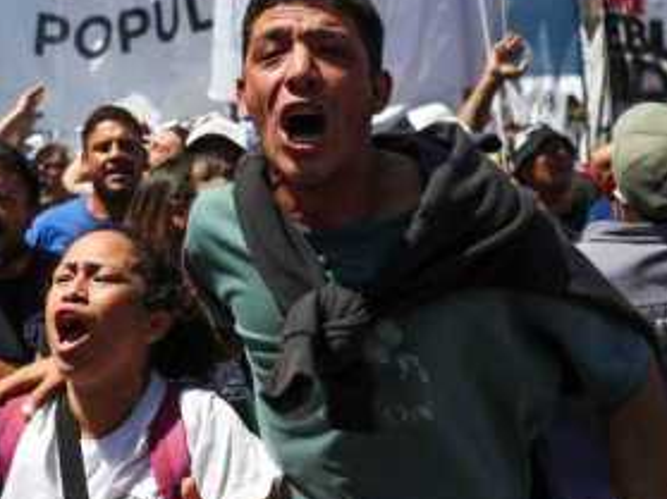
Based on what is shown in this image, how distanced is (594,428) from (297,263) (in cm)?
55

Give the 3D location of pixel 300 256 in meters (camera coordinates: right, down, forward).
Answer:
(-0.05, 0.01, 2.01)

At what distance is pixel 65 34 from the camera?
21.3 feet

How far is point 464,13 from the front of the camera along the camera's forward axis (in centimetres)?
654

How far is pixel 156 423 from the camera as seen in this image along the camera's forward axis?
252 cm

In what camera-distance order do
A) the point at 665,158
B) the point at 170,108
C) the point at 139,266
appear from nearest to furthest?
the point at 139,266 < the point at 665,158 < the point at 170,108

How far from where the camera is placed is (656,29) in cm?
1416

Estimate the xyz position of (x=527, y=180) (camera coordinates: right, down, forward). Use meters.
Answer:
(0.75, -0.28, 6.07)

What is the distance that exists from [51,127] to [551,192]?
85.2 inches

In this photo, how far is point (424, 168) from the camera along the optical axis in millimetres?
2108

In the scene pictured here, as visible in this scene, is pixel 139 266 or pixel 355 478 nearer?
pixel 355 478

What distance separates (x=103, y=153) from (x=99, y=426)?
2.10 m

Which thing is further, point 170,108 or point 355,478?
point 170,108

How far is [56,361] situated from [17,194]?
1687mm

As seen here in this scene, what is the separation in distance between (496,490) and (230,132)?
2.88m

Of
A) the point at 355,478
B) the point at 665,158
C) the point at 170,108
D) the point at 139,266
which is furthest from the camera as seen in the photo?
the point at 170,108

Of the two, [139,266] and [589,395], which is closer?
[589,395]

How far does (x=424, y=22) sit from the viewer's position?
6497mm

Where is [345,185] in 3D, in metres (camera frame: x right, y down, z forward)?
(0.01, -0.09, 2.08)

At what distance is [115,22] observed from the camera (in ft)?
21.3

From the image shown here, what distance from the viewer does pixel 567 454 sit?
8.34 feet

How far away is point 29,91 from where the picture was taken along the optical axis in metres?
5.87

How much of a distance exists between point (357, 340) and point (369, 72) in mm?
405
